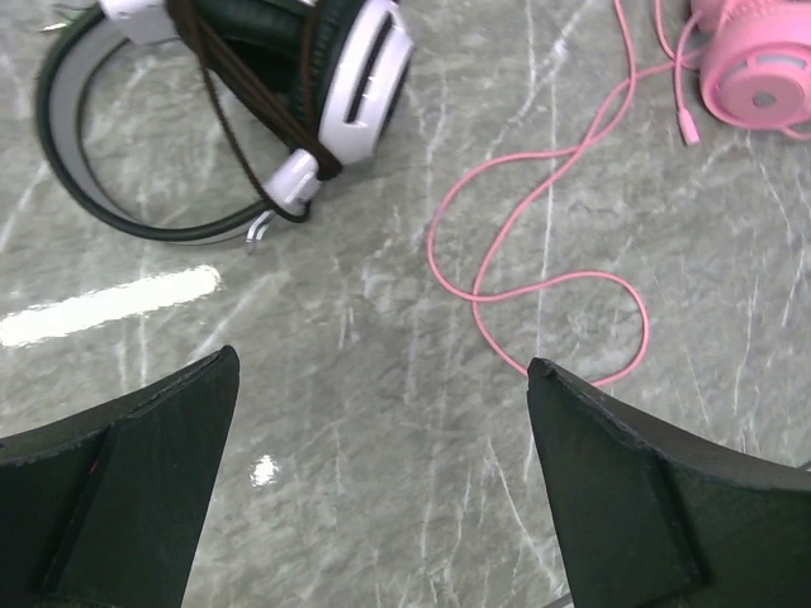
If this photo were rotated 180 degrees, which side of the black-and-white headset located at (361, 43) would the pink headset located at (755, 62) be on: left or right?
left
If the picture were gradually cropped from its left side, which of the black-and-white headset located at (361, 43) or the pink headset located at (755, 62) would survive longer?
the pink headset
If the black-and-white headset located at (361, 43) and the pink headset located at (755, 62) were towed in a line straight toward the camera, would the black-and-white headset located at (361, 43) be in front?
yes
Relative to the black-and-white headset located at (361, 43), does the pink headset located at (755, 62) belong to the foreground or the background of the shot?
the background
